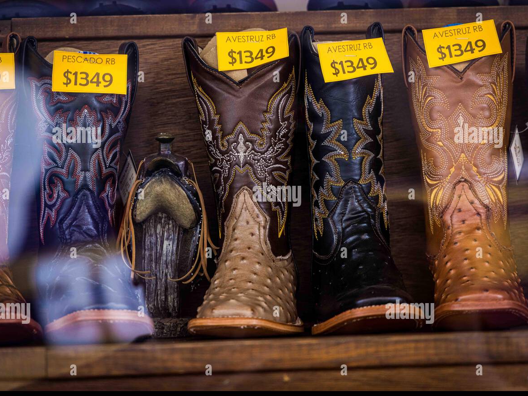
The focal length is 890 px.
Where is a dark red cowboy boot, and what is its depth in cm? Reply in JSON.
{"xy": [79, 204], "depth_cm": 100.1}
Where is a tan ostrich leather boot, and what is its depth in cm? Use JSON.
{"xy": [466, 183], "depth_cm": 99.0}
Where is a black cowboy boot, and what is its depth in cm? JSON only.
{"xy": [351, 201], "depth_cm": 99.5}
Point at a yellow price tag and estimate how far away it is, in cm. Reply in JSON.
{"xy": [461, 43], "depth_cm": 102.7}
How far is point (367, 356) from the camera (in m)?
0.857
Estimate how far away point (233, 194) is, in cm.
101.0
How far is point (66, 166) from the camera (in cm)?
101.1
